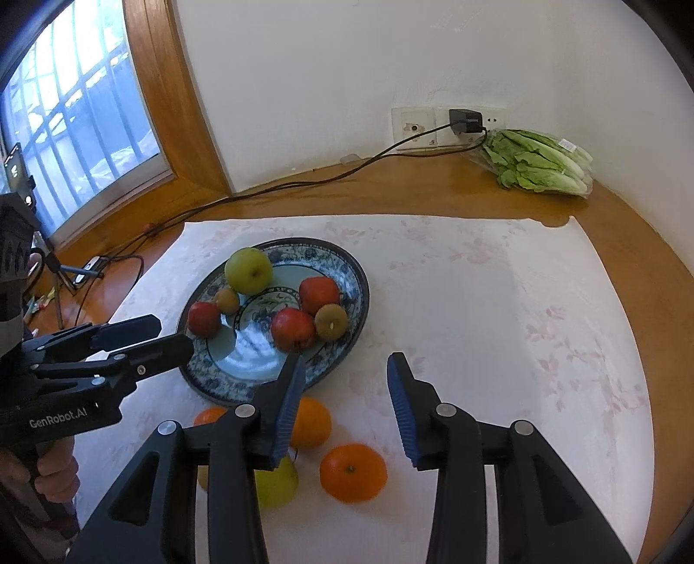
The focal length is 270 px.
Prompt: Are the camera and pixel x=218, y=181 separated by more than 0.3 m? Reply YES or NO.
Response: YES

Prompt: Are the camera and pixel x=175, y=179 separated by more than 0.9 m? Reply YES or NO.
Response: NO

Prompt: Are the camera and pixel x=413, y=432 separated by more than 0.1 m? Reply YES or NO.
Response: NO

Prompt: Are the camera and pixel x=401, y=226 separated by more than 0.1 m? Reply YES or NO.
Response: YES

Prompt: Are the camera and pixel x=401, y=504 separated by more than 0.06 m? Reply YES or NO.
Response: YES

Prompt: Are the camera and pixel x=273, y=273 separated by more than 0.3 m? Reply YES or NO.
Response: NO

Prompt: Has pixel x=477, y=293 got more than 0.3 m of space between it and the camera? Reply YES or NO.
Response: NO

